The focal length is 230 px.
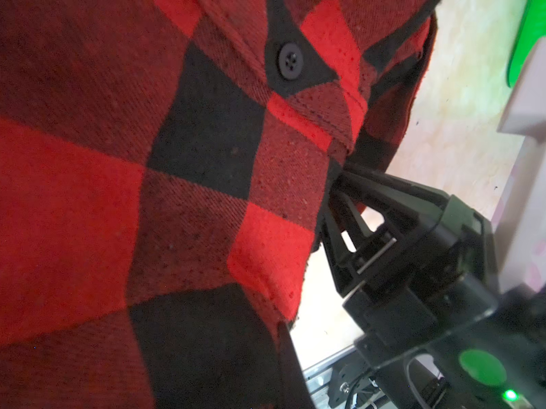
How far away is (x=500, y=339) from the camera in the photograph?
9.4 centimetres

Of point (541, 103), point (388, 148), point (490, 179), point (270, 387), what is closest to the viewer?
point (270, 387)

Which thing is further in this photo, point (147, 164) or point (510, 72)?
point (510, 72)

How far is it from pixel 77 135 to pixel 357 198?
0.117 metres

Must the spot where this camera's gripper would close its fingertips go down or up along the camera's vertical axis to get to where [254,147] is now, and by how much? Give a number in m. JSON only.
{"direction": "up", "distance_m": 0.069}

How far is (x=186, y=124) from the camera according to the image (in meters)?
0.065

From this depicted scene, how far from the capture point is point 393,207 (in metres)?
0.108

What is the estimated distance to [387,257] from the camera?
10.8cm

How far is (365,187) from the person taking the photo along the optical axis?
121 millimetres

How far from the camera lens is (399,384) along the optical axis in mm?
287

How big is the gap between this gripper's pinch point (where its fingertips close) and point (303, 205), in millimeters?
53

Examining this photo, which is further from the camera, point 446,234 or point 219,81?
point 446,234

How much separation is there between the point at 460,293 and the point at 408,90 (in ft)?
0.428

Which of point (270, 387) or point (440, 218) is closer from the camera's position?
point (270, 387)

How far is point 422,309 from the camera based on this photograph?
90mm

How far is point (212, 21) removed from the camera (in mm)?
62

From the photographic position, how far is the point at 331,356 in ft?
0.912

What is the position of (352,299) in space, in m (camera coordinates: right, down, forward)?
(0.042, 0.047, 0.120)

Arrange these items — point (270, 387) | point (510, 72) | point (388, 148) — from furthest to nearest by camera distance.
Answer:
point (510, 72) > point (388, 148) > point (270, 387)

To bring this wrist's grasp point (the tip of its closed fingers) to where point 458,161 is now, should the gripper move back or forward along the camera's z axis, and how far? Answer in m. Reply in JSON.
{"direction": "forward", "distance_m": 0.196}

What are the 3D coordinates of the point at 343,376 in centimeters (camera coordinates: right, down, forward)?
(8.9, 20.5, 29.2)

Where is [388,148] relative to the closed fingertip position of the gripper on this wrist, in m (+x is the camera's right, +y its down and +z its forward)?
(0.090, -0.091, 0.083)

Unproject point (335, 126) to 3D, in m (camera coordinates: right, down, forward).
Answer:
(0.028, -0.033, 0.102)

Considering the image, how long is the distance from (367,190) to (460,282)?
0.054m

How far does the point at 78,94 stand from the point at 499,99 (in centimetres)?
42.4

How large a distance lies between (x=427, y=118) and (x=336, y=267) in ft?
0.624

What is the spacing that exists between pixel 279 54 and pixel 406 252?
3.61 inches
